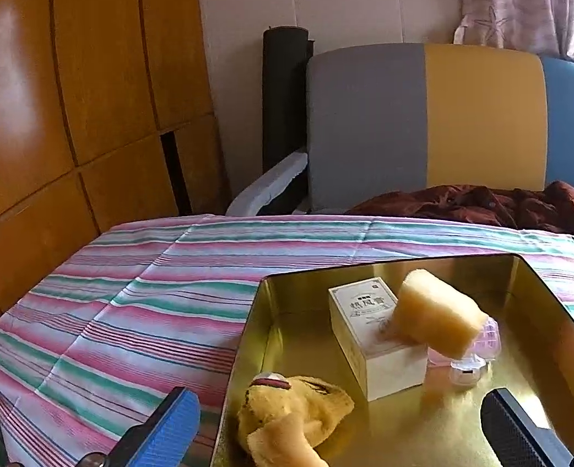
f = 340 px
Question: Point [477, 402] and point [460, 176]: which one is nearer to the camera?
Answer: point [477, 402]

Question: Which lies at the greater depth: point [487, 281] or point [429, 235]?
Answer: point [429, 235]

Question: Is point [121, 320] at a shallower depth than point [317, 366]?
Answer: no

